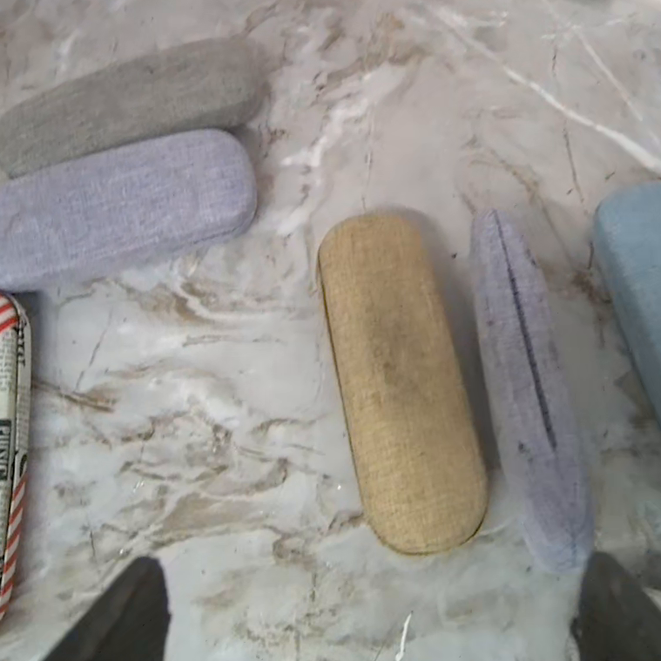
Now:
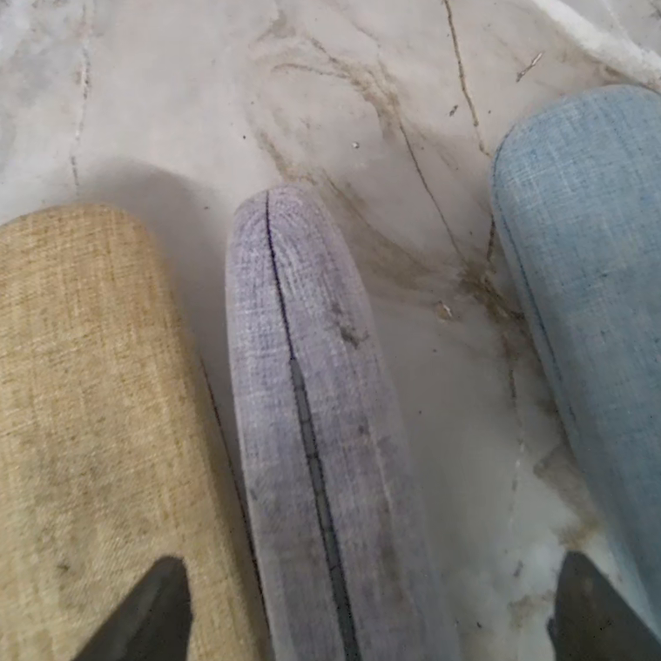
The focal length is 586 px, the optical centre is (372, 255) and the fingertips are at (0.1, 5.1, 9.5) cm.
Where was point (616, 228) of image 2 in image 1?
out of view
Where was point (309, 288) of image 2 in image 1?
[517, 241]
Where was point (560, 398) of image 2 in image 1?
[630, 338]
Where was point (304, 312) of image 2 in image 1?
[516, 252]
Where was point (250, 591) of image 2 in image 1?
[472, 388]
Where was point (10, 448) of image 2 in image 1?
[360, 311]
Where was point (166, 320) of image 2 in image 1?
[429, 267]
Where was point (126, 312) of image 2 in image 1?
[411, 261]
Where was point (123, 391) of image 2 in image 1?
[411, 294]
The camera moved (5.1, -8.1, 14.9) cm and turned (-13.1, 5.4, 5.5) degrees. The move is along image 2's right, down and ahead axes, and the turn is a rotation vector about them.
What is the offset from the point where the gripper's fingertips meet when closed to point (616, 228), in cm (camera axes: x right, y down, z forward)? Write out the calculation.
Match in image 1: out of view, so can't triangulate
Depth by eye ≈ 15.5 cm
Right of the camera = (x − centre x) × depth ÷ focal length = (616 − 372) × 15.5 ÷ 586 = 6.5 cm
Down from the camera = (y − centre y) × depth ÷ focal length = (228 − 255) × 15.5 ÷ 586 = -0.7 cm
Offset = (right, down, depth) − fingertips = (6.5, -0.7, 15.5) − (0.1, 5.1, 9.5) = (6.4, -5.8, 6.0) cm
Between the fingers? no
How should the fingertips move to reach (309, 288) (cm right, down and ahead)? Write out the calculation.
Match in image 1: (517, 241)
Lens distortion: small
With the camera's turn undone = (517, 241) rotated by (13.1, -5.4, -5.5) degrees = (455, 94)
Shift in y = 94 − 288 = -194 px
Pixels from centre = 94 − 255 = -161 px
Depth = (focal length × move down − pixels from centre × move ahead) ÷ shift = (586 × (-8.1) − (-161) × 14.9) ÷ (-194) = (-4746.6 − (-2398.9)) ÷ (-194) = -2347.7 ÷ (-194) = 12.1 cm
Right of the camera = (x − centre x) × depth ÷ focal length = (309 − 372) × 12.1 ÷ 586 = -1.3 cm
Down from the camera = (y − centre y) × depth ÷ focal length = (288 − 255) × 12.1 ÷ 586 = 0.7 cm
Offset = (right, down, depth) − fingertips = (-1.3, 0.7, 12.1) − (0.1, 5.1, 9.5) = (-1.4, -4.4, 2.6) cm
Between the fingers? no
